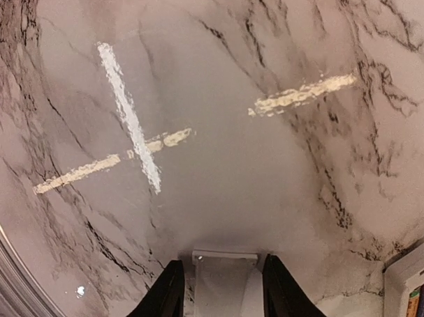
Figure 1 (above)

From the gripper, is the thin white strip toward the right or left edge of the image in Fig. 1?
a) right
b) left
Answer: b) left
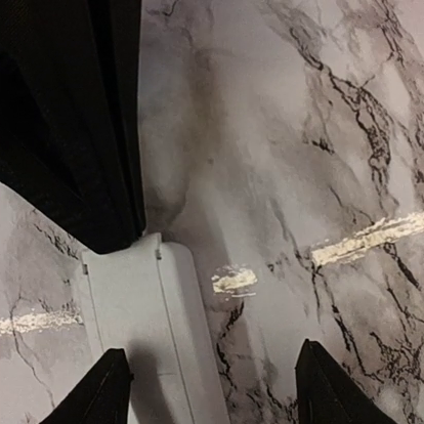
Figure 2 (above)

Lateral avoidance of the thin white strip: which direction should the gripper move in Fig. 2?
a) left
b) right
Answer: a) left
